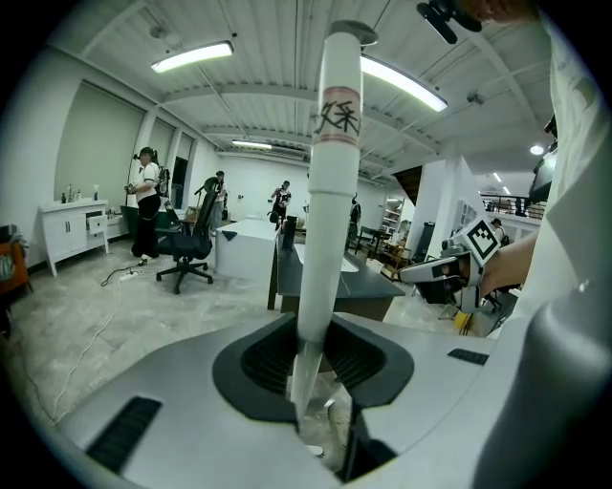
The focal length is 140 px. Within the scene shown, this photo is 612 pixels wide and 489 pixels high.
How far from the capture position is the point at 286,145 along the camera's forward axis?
155.92 inches

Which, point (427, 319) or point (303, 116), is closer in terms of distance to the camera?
point (427, 319)

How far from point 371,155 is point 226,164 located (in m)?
4.74

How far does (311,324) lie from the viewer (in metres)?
0.08

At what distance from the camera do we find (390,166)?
3.63m

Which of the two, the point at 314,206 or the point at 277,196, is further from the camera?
the point at 277,196

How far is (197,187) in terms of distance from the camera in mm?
3606

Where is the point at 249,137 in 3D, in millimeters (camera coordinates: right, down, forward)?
(-1542, -2876, 3195)

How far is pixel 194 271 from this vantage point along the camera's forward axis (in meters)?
1.37

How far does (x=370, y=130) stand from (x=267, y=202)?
3762 millimetres

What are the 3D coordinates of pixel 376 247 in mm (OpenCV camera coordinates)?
(1624, 85, 3193)

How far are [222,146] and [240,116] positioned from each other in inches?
74.52

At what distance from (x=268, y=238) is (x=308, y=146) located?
3.62 metres

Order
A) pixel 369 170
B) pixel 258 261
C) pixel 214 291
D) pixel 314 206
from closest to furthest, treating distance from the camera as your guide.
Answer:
pixel 314 206 < pixel 214 291 < pixel 258 261 < pixel 369 170

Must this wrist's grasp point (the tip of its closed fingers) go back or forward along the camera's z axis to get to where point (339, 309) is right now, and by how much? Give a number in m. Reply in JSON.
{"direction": "forward", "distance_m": 0.372}

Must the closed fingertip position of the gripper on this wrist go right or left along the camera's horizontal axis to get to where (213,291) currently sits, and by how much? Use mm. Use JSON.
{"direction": "left", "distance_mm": 987}

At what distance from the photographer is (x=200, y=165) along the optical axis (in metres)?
3.43

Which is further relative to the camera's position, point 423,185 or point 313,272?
point 423,185

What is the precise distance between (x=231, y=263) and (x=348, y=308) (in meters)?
1.59

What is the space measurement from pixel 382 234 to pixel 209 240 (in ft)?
10.69

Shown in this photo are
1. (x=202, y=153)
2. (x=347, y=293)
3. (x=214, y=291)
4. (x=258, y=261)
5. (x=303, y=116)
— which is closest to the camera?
(x=347, y=293)

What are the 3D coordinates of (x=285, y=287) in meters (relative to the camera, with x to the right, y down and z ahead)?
(-0.060, 0.124, 0.395)

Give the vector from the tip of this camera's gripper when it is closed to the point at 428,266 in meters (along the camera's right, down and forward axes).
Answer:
(0.193, -0.016, 0.085)

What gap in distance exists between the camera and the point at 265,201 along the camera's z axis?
190.03 inches

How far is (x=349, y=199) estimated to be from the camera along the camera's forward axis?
61mm

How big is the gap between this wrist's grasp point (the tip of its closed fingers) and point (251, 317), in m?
1.30

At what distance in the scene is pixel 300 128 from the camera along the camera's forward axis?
2930 millimetres
